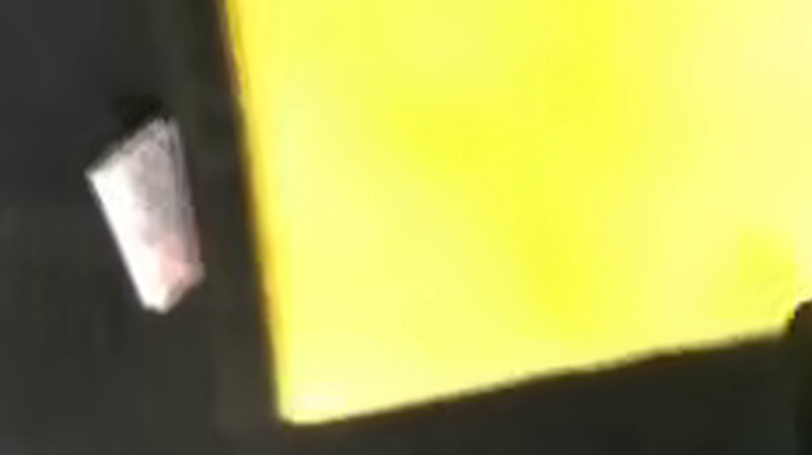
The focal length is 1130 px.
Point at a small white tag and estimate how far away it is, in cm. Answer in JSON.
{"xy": [148, 211], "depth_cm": 16.7}
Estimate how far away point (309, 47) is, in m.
0.155
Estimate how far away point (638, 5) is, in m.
0.157
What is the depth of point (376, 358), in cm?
17.4
